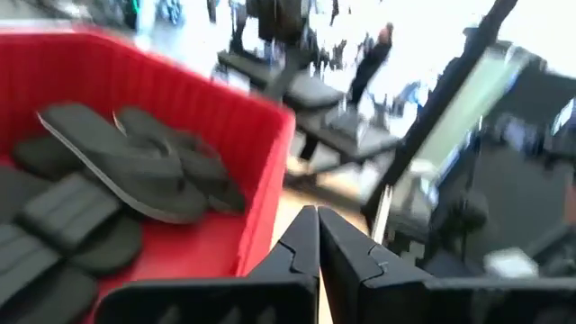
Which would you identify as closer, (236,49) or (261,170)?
(261,170)

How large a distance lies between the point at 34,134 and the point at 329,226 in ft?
1.997

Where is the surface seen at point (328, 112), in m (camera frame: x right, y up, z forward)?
(0.148, 0.203, 1.143)

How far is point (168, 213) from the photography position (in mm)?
417

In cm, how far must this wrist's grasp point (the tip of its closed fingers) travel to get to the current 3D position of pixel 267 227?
16.0

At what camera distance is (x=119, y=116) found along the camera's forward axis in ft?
1.638

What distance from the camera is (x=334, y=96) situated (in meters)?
1.218

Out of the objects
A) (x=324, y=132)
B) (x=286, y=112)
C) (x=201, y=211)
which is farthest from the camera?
(x=324, y=132)

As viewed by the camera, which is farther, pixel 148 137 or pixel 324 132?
pixel 324 132

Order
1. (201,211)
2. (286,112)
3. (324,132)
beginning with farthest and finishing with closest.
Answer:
(324,132) > (286,112) > (201,211)

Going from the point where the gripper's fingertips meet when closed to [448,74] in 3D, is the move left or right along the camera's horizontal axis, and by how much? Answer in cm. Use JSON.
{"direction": "right", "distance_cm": 32.6}

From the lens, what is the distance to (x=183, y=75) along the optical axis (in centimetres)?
55.4

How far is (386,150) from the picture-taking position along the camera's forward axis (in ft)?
2.276

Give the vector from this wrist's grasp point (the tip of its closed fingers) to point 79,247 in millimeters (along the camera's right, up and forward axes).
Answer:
(-272, -83, 249)

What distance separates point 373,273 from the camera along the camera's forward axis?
0.198 ft

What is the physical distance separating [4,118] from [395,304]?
590 millimetres

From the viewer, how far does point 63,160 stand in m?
0.467

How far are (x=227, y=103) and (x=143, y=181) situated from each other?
0.805 ft

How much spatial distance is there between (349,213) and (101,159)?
0.558 metres

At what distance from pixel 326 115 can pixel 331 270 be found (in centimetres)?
104.4

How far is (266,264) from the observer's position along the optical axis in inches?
2.53

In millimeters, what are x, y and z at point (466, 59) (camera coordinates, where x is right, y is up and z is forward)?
(361, 215, 590)

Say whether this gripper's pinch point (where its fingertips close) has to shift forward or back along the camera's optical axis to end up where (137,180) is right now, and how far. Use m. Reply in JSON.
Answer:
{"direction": "forward", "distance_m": 0.273}

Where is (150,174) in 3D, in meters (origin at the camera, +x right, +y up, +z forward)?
(-0.189, -0.013, 0.392)

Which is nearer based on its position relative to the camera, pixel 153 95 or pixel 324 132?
pixel 153 95

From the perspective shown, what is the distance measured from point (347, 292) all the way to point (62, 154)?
56.6cm

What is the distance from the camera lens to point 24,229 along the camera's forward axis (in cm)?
34.0
